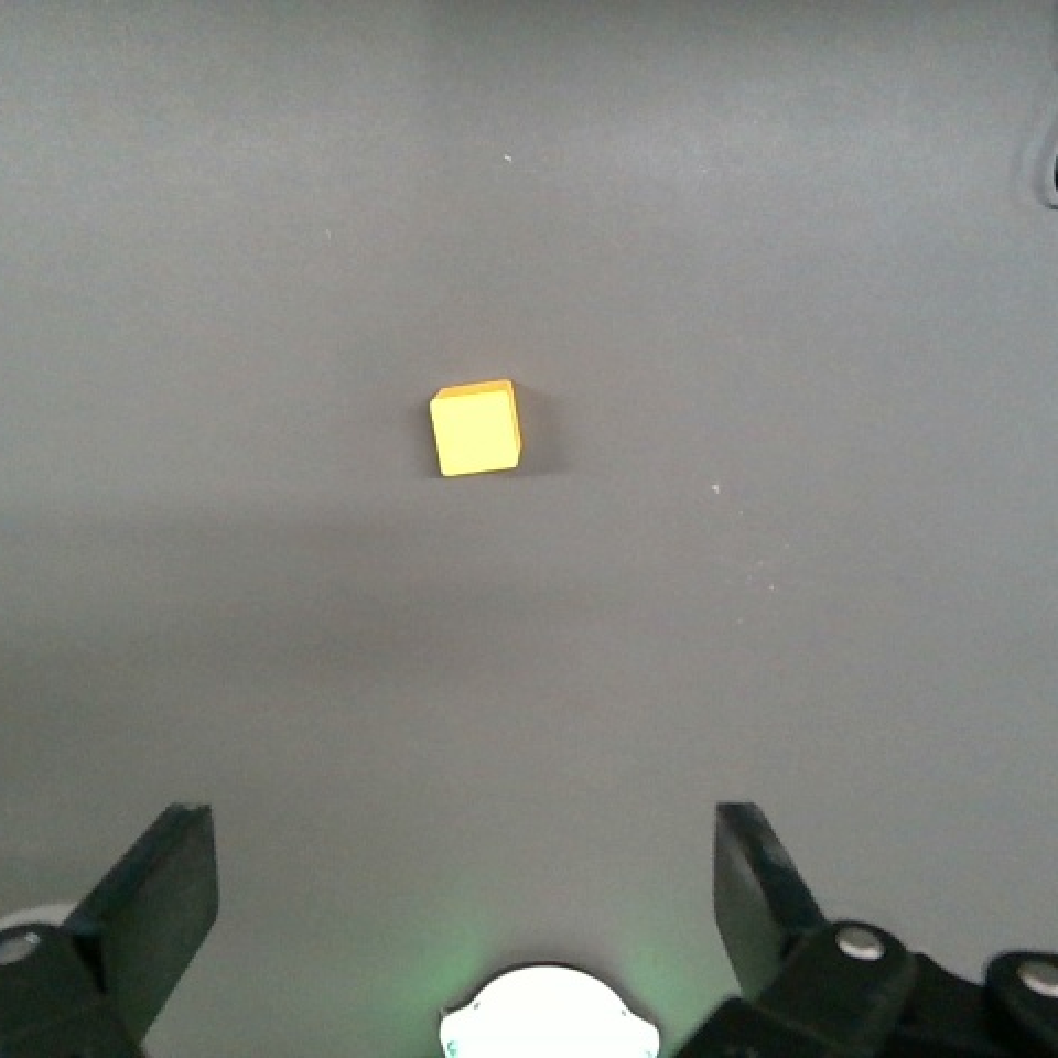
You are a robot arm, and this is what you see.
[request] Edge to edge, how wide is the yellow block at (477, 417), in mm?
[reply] 53
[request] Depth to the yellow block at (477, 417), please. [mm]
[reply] 535
